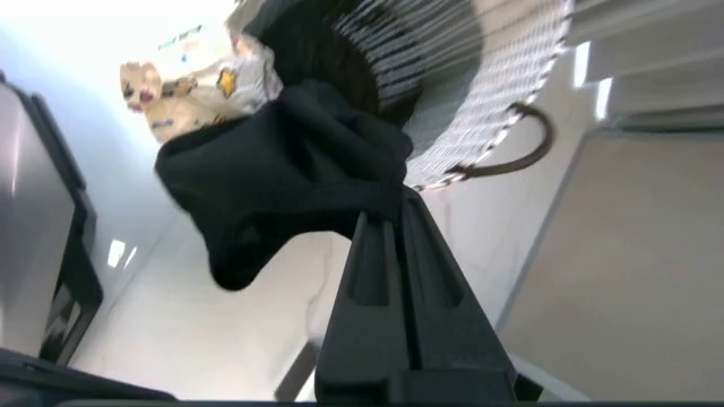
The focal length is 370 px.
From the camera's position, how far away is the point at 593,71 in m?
1.15

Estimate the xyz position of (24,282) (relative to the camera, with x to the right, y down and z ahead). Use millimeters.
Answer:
(-424, 99, 456)

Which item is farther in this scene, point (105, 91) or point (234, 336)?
point (234, 336)

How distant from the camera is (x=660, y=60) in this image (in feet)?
3.31

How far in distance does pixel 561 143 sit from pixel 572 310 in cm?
53.9

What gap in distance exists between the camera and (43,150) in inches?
17.42

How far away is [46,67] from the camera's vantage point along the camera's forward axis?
623 millimetres

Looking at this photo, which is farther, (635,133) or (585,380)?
(635,133)

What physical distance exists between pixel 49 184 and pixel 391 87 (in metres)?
0.64

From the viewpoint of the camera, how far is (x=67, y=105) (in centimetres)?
64.1

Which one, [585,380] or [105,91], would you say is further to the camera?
[585,380]

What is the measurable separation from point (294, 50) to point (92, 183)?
469mm

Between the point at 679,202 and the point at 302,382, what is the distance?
1.09m

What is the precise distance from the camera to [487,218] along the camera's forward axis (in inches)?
43.55

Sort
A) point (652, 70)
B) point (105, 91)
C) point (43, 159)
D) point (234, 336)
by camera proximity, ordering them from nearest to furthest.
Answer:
point (43, 159), point (105, 91), point (234, 336), point (652, 70)

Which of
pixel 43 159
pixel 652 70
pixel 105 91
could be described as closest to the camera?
pixel 43 159

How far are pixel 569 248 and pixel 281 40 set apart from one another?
3.337ft

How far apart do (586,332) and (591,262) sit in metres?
0.20

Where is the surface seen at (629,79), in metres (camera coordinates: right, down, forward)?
(0.857, -0.395, 1.141)

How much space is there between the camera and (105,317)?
712 millimetres

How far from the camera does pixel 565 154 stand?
121.7 centimetres

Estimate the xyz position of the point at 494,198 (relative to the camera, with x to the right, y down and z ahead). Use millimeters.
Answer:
(412, -18, 1109)

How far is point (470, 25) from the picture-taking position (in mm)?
658
